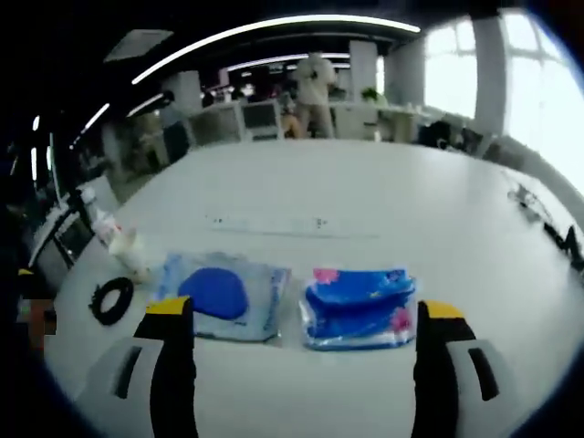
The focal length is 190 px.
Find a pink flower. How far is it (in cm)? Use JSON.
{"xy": [325, 276], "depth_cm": 24.5}
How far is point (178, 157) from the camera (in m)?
2.886
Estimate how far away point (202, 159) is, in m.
0.727
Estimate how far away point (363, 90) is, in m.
2.687
